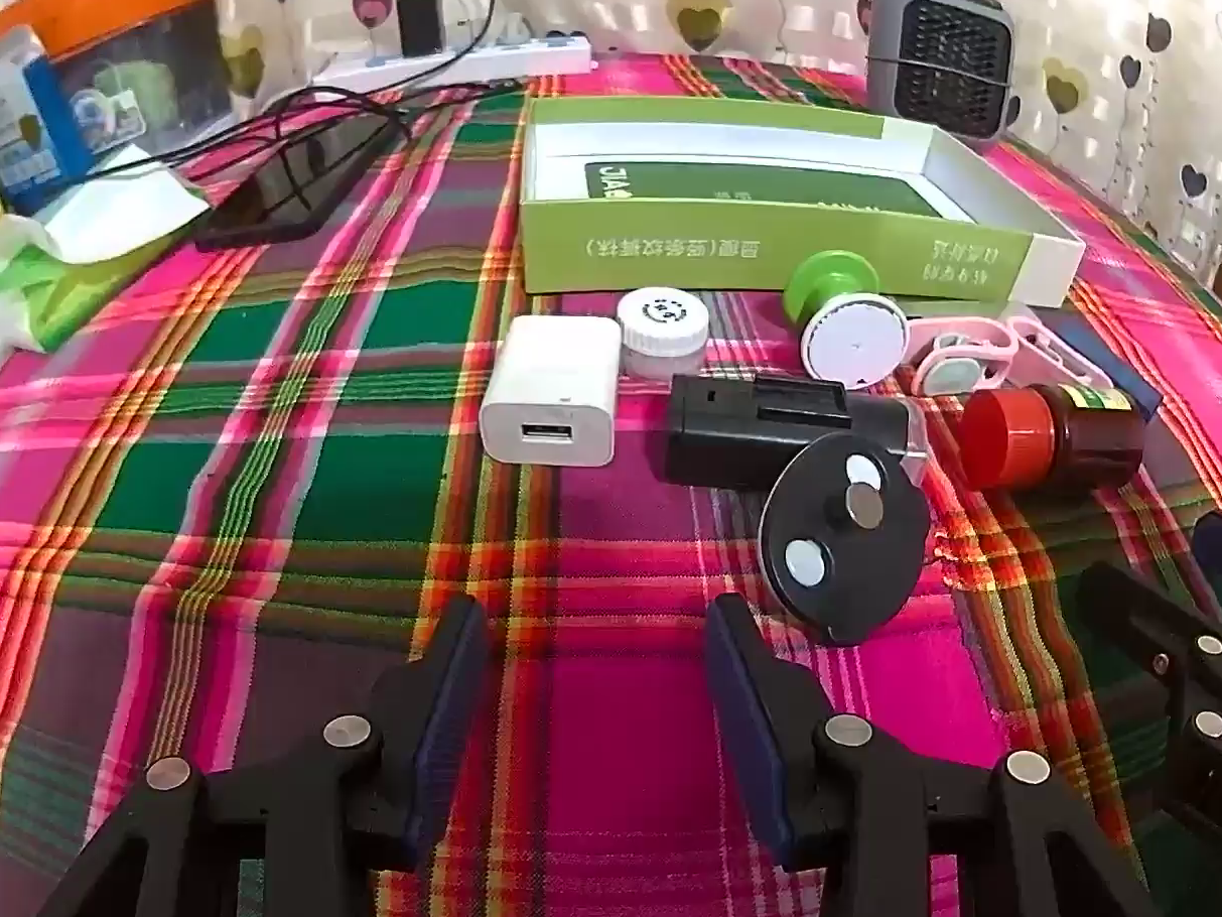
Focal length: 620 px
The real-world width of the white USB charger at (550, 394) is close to 3.1 cm.
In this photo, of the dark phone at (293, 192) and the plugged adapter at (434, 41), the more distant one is the plugged adapter.
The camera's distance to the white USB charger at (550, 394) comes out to 14.8 cm.
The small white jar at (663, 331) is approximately 2.5 cm in width.
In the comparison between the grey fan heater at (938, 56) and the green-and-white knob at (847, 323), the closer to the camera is the green-and-white knob.
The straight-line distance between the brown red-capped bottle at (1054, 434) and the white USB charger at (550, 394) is 13.3 cm.
